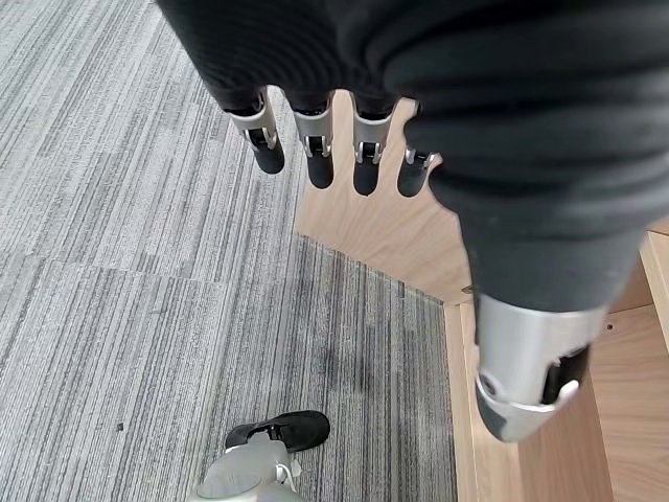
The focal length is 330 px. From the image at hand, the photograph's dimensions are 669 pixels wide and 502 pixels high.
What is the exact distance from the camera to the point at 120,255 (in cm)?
63.2

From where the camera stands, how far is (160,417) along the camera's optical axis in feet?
1.834

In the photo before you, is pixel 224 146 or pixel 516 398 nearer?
pixel 516 398

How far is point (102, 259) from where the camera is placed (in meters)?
0.621

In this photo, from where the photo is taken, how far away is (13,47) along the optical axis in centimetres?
73.1

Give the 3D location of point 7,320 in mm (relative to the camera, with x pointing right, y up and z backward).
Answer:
(-572, -87, -549)

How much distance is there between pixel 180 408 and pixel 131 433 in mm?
79

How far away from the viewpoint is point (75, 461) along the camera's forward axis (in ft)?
1.664

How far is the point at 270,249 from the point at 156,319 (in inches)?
10.07

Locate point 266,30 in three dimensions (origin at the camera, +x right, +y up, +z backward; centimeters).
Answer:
(-1.5, 4.8, -6.5)

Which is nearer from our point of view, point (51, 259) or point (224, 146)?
point (51, 259)

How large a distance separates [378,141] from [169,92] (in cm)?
85.5

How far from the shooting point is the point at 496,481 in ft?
2.081

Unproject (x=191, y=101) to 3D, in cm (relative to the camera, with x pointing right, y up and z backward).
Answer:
(-36.7, 40.5, -79.1)

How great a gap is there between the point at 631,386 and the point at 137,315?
0.976 m

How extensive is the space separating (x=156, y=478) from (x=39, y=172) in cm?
62.5

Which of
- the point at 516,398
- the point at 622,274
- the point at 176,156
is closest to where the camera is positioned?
the point at 622,274

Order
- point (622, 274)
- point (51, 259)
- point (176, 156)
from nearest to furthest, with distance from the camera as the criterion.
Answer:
point (622, 274), point (51, 259), point (176, 156)

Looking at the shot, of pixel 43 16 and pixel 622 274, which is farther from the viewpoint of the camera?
pixel 43 16

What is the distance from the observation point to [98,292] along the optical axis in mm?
600

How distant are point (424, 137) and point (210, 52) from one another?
5.3cm

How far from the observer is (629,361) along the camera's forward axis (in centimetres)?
67.2

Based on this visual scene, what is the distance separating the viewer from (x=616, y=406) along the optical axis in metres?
0.679
